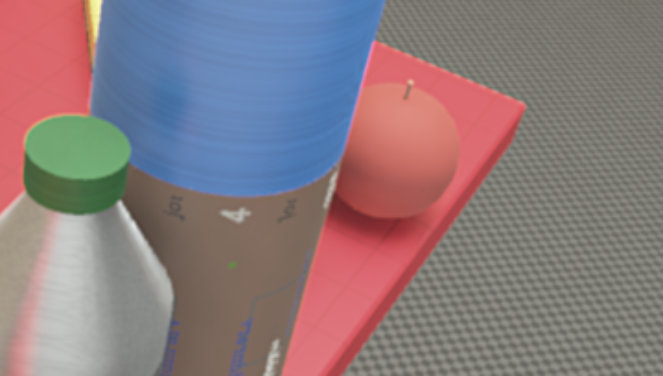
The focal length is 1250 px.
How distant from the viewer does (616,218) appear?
78.40 inches

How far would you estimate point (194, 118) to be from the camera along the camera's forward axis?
1.215ft

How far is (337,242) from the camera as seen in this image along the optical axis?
0.626 metres

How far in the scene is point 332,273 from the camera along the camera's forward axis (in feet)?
1.991

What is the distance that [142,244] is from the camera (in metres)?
0.372

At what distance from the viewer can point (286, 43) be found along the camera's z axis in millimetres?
356

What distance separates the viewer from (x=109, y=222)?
0.354 m
